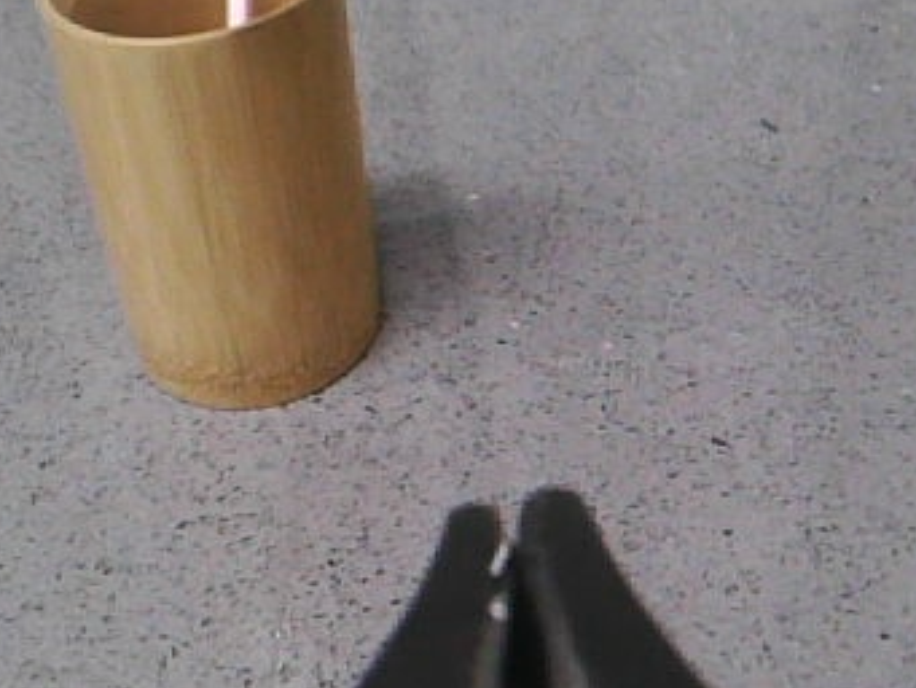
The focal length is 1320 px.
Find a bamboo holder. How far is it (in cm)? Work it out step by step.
Position in the image: (213, 133)
Opposite edges: (86, 174), (361, 141)
Size in pixels = √((361 - 86)² + (174 - 141)²) = 277 px
Real size ≈ 7.5 cm
Distance = focal length · real size / size in pixels = 1320 · 7.5 / 277 = 35.7 cm
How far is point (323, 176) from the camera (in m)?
0.367
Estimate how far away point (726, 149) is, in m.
0.510
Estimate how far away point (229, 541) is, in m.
0.363
